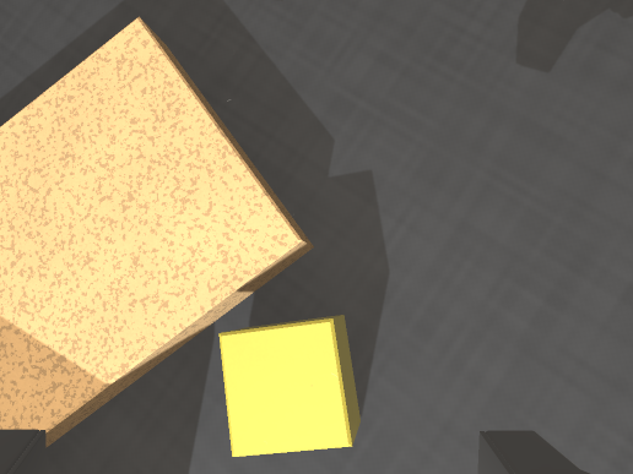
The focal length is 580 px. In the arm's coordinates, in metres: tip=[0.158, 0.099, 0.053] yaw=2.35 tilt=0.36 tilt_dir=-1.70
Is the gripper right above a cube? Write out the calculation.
Cube: at (290, 387)
Going straight down, the gripper lands at: (306, 407)
Error right in the picture ~ -0.005 m
Error up in the picture ~ 0.005 m
Picture right, in the arm's axes = (cos(yaw), sin(yaw)) = (cos(2.35), sin(2.35)) = (-0.703, 0.711)
Picture up, in the arm's axes = (-sin(yaw), cos(yaw)) = (-0.711, -0.703)
Move = error right * picture right + error up * picture up = -0.005 * (-0.703, 0.711) + 0.005 * (-0.711, -0.703) = (0.000, -0.007) m
Target = tip + move = (0.158, 0.099) + (0.000, -0.007) = (0.158, 0.092) m
Distance to move = sqrt(0.000**2 + (-0.007)**2) = 0.007 m
Lined up (within 0.02 m)? 0.007 < 0.02, so yes
